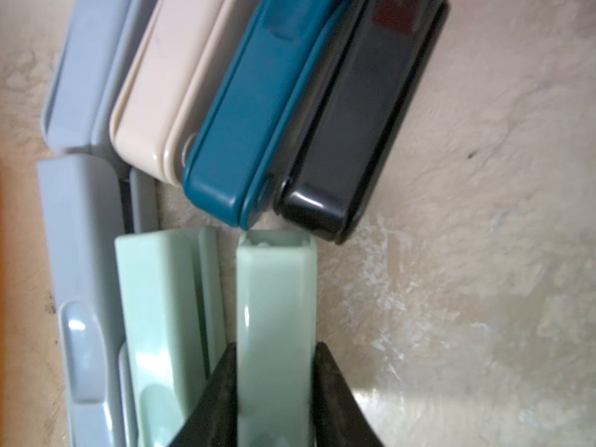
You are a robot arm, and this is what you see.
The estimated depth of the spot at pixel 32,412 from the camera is 11.9 cm.
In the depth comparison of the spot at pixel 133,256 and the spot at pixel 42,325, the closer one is the spot at pixel 133,256.
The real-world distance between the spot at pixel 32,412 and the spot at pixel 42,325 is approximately 4.3 cm.
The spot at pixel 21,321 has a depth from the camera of 11.9 cm.
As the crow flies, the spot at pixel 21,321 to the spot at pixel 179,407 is 11.4 cm.
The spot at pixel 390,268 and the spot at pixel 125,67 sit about 12.8 cm from each other.
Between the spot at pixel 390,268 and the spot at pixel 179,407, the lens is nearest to the spot at pixel 179,407.
